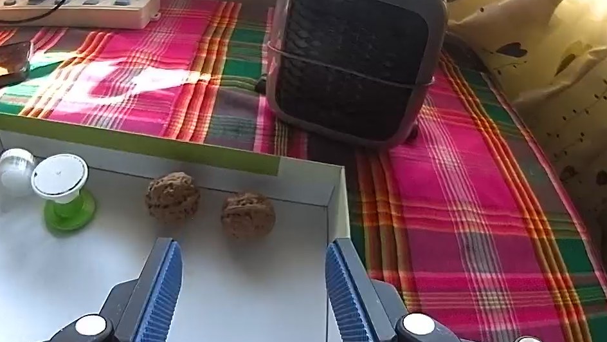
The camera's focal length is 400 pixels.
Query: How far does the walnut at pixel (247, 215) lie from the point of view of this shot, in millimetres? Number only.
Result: 208
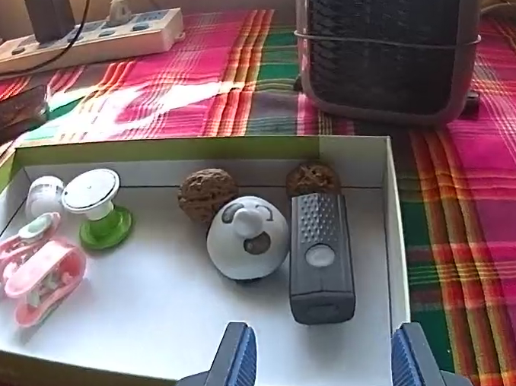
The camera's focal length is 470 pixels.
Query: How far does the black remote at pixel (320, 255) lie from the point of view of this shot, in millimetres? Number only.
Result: 201
